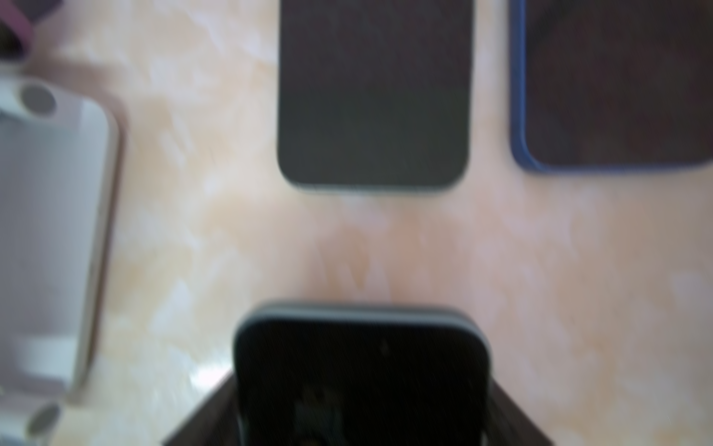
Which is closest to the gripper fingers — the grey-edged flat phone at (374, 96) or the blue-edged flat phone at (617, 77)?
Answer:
the grey-edged flat phone
